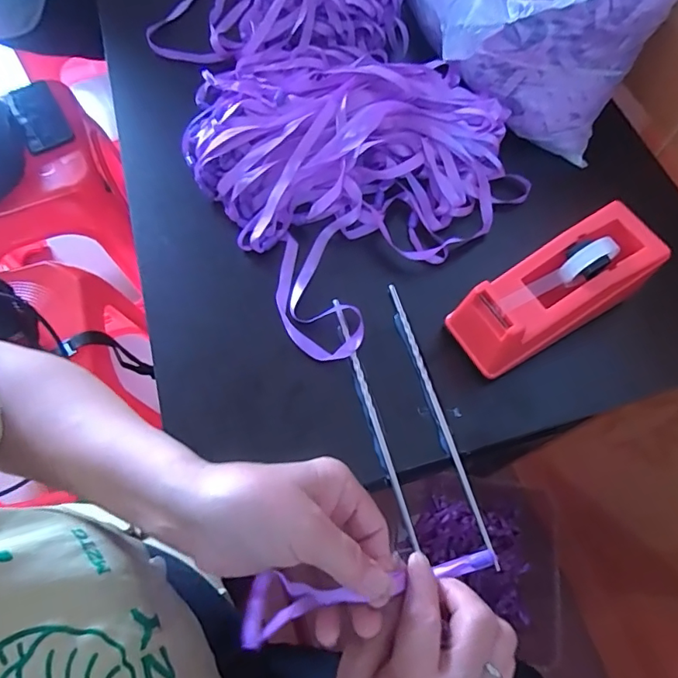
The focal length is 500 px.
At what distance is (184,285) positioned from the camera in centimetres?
42.4

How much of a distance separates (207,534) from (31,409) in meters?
0.146

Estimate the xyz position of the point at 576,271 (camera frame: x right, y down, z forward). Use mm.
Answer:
(169, -48, 352)

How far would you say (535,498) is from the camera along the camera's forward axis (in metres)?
1.057

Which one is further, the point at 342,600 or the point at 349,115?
the point at 349,115

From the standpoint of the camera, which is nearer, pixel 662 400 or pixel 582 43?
pixel 582 43

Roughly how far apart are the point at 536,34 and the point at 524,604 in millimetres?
969

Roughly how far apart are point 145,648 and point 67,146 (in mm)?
859

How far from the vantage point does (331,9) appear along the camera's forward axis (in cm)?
51.8

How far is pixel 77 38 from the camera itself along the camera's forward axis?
38.13 inches

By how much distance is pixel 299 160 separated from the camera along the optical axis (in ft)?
1.414

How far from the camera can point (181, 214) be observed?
17.66 inches

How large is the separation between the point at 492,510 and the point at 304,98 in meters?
0.936

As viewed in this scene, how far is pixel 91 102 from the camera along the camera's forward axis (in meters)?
1.867

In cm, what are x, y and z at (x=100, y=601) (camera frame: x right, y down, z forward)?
(-12.4, 13.6, 25.7)

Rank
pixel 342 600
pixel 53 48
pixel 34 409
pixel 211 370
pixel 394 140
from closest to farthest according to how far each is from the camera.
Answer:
pixel 342 600 → pixel 34 409 → pixel 211 370 → pixel 394 140 → pixel 53 48

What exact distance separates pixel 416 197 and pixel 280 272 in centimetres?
14.5

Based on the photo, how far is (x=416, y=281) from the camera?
0.444 m

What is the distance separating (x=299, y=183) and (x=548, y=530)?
90.0 centimetres

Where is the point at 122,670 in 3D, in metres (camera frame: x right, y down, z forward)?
(-0.108, 0.165, 0.247)

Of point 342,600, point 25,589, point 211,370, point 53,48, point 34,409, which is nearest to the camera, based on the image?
point 25,589

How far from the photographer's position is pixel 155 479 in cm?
26.3

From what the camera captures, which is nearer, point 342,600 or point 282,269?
point 342,600
